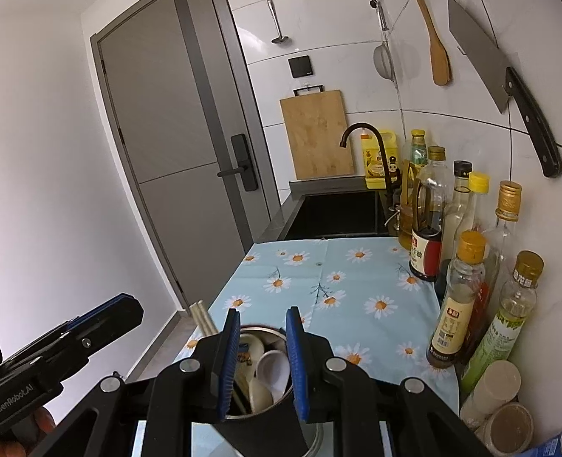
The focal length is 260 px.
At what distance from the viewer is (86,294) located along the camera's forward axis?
1102 mm

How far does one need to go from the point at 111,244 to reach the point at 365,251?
1.407m

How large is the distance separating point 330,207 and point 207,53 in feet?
2.991

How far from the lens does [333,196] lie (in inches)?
41.57

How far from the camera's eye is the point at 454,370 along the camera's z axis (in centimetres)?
27.2

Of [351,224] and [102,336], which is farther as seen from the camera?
[351,224]

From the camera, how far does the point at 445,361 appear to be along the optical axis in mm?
277

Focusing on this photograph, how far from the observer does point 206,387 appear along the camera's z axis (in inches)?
2.73

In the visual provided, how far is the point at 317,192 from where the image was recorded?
3.598ft

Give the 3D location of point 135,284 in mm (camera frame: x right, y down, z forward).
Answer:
(-935, 345, 1465)

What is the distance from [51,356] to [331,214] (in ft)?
3.486

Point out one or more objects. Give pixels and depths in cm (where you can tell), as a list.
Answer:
- cleaver (493, 80)
- black sink (336, 217): 108.2 cm
- daisy cloth (349, 285): 51.7 cm

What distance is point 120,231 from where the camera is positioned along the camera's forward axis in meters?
1.394

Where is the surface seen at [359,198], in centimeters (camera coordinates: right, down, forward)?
(32.1, -12.4, 103.1)

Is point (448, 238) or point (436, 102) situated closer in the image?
point (448, 238)

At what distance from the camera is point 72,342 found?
3.67 inches

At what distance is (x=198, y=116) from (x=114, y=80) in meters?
0.655

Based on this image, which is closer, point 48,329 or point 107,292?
point 48,329
